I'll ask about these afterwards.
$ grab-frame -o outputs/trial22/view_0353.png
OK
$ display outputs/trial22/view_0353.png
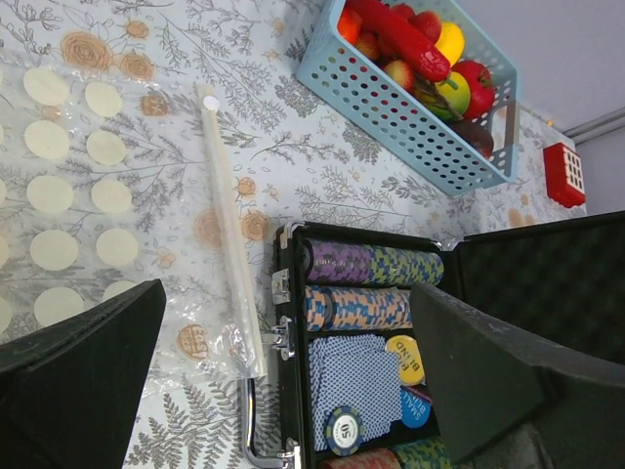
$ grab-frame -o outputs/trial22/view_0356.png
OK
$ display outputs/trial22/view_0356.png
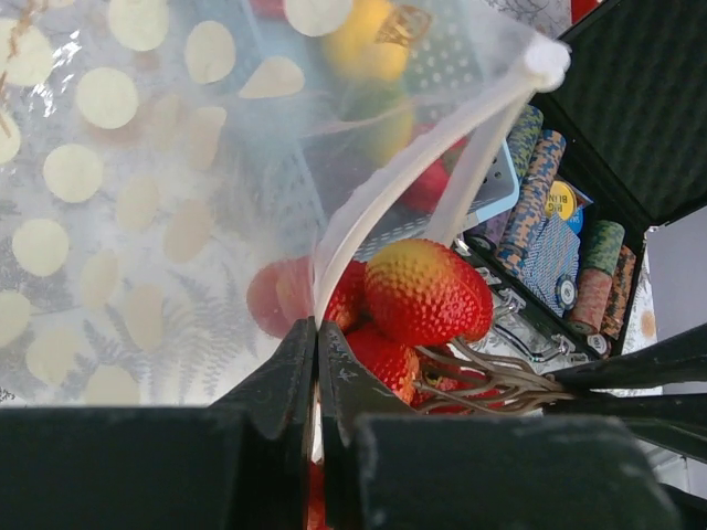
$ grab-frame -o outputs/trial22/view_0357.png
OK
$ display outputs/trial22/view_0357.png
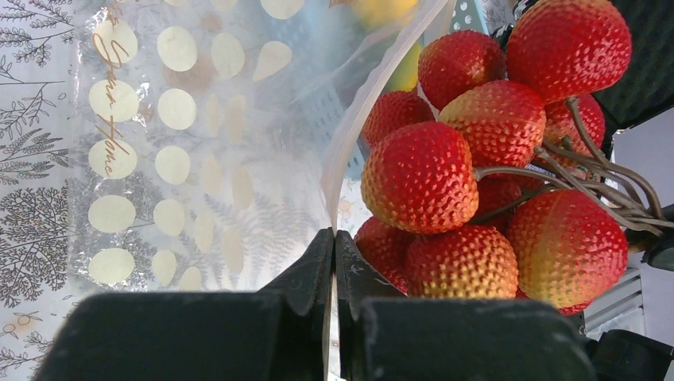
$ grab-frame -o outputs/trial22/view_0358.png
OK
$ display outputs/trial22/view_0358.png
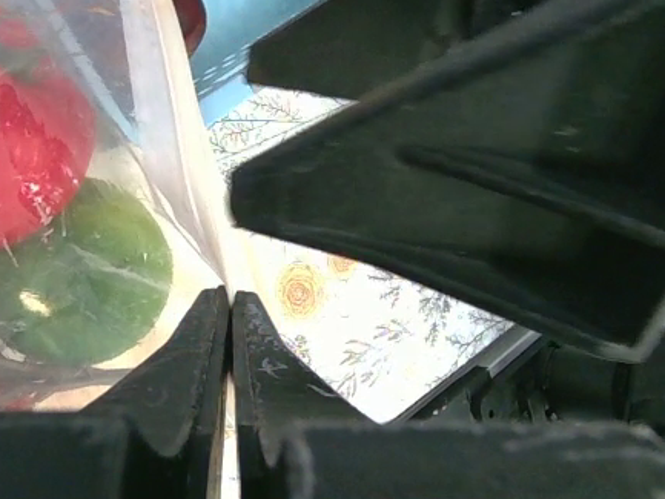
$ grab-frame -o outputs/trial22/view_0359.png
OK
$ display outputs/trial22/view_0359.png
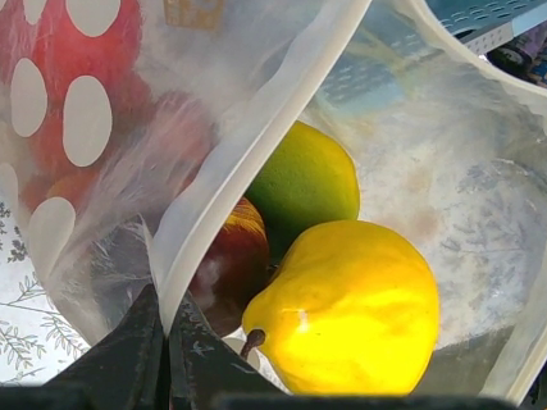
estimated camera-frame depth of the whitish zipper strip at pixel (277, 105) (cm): 10.8
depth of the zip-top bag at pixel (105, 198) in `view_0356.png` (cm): 31.3
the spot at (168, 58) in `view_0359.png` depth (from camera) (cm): 13.8
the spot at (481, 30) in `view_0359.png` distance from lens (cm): 36.7
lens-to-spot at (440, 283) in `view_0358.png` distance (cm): 13.0
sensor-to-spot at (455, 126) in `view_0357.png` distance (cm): 12.0
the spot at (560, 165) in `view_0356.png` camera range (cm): 57.5
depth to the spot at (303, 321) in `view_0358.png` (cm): 40.5
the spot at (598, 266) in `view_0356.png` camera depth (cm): 57.7
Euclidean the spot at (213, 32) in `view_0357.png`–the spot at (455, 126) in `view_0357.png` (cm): 28.3
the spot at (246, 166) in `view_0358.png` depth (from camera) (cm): 12.3
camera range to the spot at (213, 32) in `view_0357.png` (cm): 31.7
